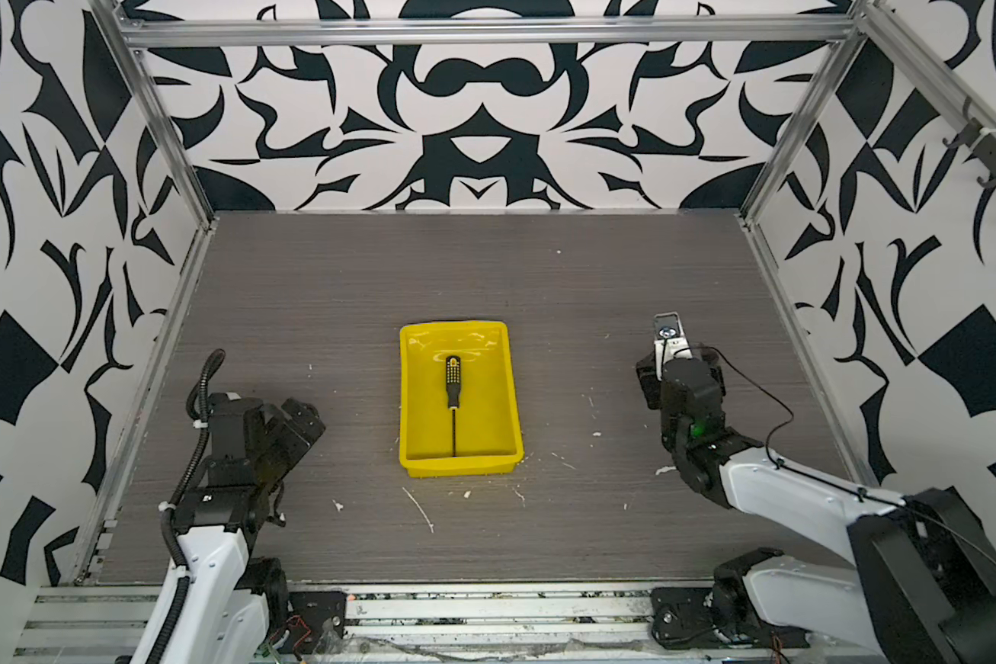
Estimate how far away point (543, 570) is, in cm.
80.0
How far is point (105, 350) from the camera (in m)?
0.945
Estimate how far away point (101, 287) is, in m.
0.933
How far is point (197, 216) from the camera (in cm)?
125.2
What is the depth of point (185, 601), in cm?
50.1
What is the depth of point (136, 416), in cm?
99.8
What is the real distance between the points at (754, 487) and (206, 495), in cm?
57.1
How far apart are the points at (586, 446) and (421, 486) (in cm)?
26.6
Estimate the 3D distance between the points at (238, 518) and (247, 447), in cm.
9.4
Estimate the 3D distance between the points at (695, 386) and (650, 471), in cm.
27.6
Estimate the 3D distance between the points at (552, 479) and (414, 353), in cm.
31.3
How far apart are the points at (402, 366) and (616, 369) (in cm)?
37.0
